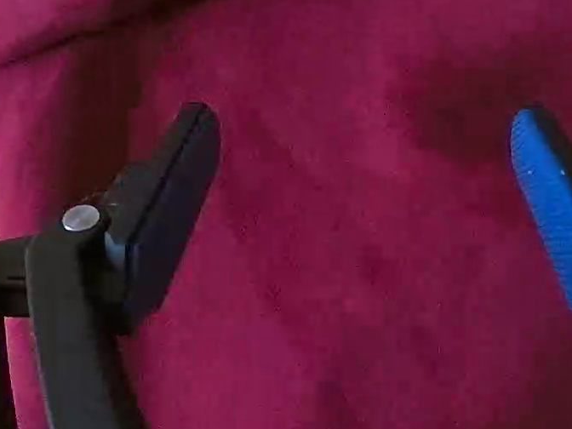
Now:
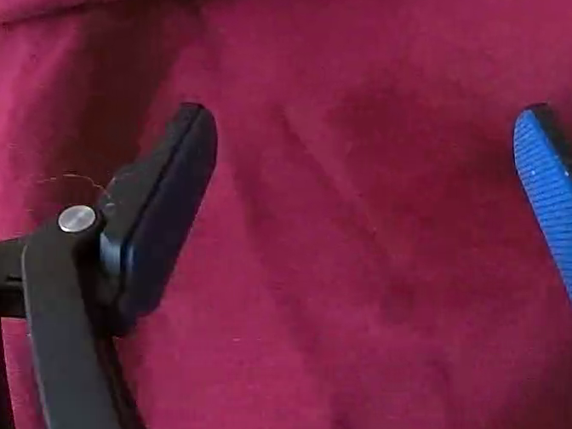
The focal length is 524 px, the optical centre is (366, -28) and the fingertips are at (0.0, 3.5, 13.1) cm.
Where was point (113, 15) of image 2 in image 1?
[104, 39]
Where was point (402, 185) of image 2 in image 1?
[399, 156]
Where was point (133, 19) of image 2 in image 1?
[117, 41]
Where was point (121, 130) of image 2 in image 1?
[122, 140]
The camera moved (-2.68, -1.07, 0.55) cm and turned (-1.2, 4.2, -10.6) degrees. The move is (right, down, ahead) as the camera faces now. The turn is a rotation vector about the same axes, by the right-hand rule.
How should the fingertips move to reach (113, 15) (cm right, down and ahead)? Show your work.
Same point in image 1: (104, 39)
Lens distortion: too large to triangulate
Estimated depth ≈ 15.1 cm
Right of the camera ≈ -8.0 cm
Down from the camera ≈ 1.4 cm
From the fingertips = (right, down, depth) - fingertips = (-8.0, 1.4, 15.1) - (0.0, 3.5, 13.1) = (-8.0, -2.1, 2.0) cm
Would closing now pinch that exact spot? no
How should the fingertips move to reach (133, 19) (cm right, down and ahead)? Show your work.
Same point in image 1: (117, 41)
Lens distortion: too large to triangulate
Estimated depth ≈ 15.3 cm
Right of the camera ≈ -7.3 cm
Down from the camera ≈ 1.5 cm
From the fingertips = (right, down, depth) - fingertips = (-7.3, 1.5, 15.3) - (0.0, 3.5, 13.1) = (-7.3, -2.0, 2.2) cm
Would closing now pinch that exact spot? no
